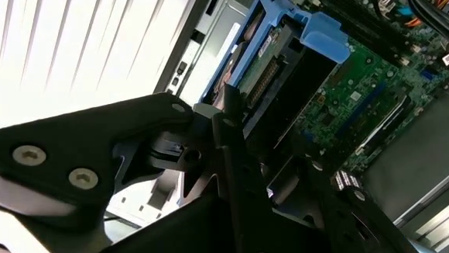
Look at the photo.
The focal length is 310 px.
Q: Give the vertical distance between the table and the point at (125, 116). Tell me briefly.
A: It's 384 millimeters up.
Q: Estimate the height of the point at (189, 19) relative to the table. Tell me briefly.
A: It's 171 millimeters up.
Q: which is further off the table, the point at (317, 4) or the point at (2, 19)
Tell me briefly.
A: The point at (317, 4) is higher.
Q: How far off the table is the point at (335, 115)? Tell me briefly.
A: It's 18 millimeters up.
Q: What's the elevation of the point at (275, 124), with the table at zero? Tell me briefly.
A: Its height is 345 millimeters.
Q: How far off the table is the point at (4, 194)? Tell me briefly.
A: Its height is 420 millimeters.
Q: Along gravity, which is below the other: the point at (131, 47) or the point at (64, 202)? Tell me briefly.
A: The point at (131, 47) is lower.
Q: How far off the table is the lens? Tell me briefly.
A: It's 466 millimeters up.
